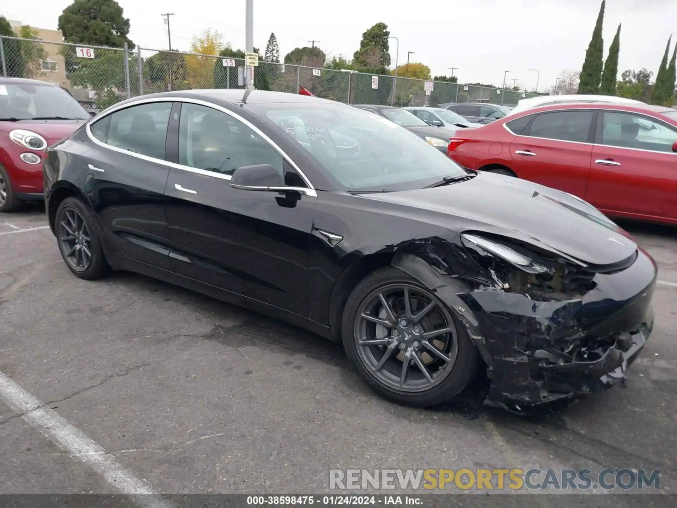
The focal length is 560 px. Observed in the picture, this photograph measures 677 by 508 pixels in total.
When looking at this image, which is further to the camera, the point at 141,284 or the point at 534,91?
the point at 534,91

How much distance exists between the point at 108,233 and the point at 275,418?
2.37m

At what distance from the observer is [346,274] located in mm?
3006

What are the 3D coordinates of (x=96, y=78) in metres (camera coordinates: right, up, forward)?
(-6.44, 4.66, 14.84)

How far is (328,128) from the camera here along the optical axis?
12.1ft

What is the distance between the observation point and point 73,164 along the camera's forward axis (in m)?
4.55

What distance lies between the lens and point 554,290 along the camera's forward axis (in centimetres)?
257

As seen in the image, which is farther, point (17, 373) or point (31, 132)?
point (31, 132)

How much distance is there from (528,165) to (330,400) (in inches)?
200

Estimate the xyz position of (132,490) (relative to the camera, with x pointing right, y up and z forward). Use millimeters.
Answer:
(-849, -970, 2293)

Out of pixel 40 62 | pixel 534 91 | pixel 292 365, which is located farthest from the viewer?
pixel 534 91

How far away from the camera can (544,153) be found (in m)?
6.91

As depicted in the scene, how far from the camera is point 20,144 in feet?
22.0

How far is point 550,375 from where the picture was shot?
2.53 m

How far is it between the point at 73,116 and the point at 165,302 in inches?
191

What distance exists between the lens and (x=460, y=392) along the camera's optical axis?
276 cm

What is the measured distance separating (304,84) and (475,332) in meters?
18.9

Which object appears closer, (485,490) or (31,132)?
(485,490)

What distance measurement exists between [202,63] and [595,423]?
1740cm

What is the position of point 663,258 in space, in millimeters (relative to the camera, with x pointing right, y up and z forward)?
(3341, -42, 5734)

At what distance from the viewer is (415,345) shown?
285 cm

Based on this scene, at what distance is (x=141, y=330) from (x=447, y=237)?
226 cm

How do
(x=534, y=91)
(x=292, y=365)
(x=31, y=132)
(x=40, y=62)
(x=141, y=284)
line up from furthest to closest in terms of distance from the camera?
1. (x=534, y=91)
2. (x=40, y=62)
3. (x=31, y=132)
4. (x=141, y=284)
5. (x=292, y=365)
